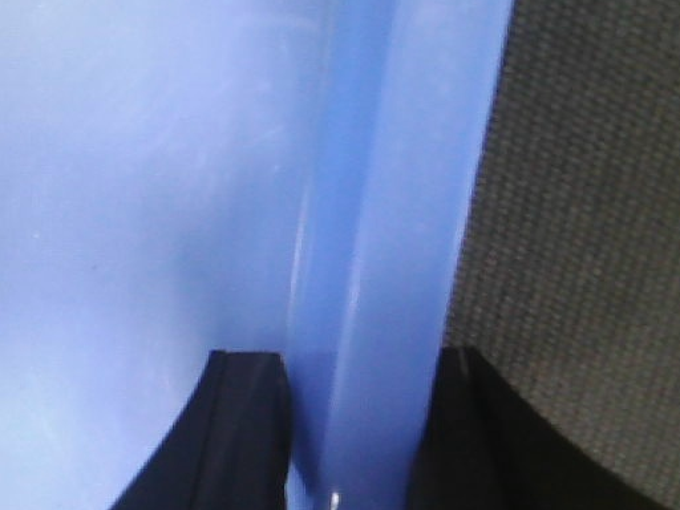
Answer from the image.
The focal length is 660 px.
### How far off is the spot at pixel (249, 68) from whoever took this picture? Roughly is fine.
106 mm

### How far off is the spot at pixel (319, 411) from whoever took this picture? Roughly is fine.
95 mm

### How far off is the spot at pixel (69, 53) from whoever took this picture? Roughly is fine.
104 mm

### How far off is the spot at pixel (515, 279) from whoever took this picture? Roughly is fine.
120 mm

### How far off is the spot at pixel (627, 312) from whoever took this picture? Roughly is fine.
122 mm

